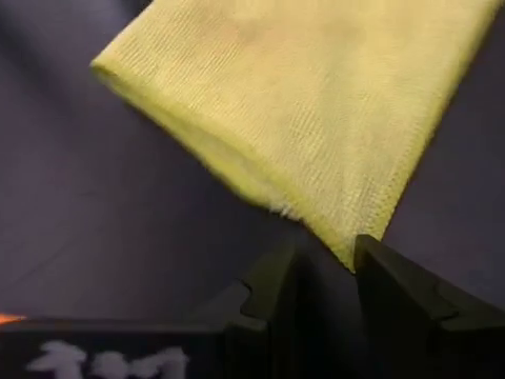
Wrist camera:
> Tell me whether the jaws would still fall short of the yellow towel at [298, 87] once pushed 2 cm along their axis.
yes
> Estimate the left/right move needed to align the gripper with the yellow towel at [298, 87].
Estimate: 0.8 cm to the left.
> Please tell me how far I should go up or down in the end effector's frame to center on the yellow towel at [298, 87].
4.6 cm up in the wrist view.
